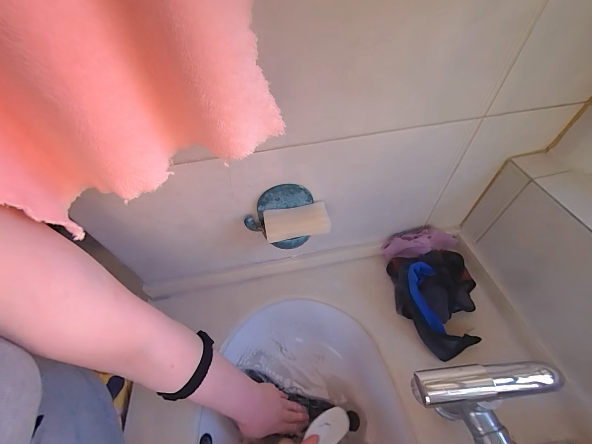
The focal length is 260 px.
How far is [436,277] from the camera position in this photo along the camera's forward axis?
47.6 cm

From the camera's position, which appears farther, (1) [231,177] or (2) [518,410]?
(2) [518,410]

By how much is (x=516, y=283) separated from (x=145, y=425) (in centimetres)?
69.1

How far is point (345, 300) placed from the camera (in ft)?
1.783

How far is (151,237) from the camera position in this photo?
44.0 cm

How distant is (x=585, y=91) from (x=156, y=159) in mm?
543

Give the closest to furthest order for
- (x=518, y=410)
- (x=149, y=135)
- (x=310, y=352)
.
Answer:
(x=149, y=135) < (x=518, y=410) < (x=310, y=352)

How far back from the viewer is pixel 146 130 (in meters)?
0.192

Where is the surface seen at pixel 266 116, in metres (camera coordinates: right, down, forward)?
(-0.024, -0.084, 0.206)

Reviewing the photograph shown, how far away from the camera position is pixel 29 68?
14.4 centimetres

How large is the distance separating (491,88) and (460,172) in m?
0.148

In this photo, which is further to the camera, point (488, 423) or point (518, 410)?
point (518, 410)

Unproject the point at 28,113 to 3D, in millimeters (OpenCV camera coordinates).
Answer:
(-186, -75, 181)

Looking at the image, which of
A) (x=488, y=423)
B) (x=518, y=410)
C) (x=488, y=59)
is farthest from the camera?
(x=518, y=410)

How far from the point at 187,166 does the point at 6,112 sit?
16.8 cm

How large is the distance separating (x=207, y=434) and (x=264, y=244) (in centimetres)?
34.1

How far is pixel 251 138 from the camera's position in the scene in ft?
0.676

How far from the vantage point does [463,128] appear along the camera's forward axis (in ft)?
1.222

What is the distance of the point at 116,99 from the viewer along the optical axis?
17.2 centimetres

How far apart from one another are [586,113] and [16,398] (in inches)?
28.49

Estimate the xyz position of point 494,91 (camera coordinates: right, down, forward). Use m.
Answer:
(0.253, -0.167, 0.332)

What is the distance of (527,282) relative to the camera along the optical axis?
1.517 feet
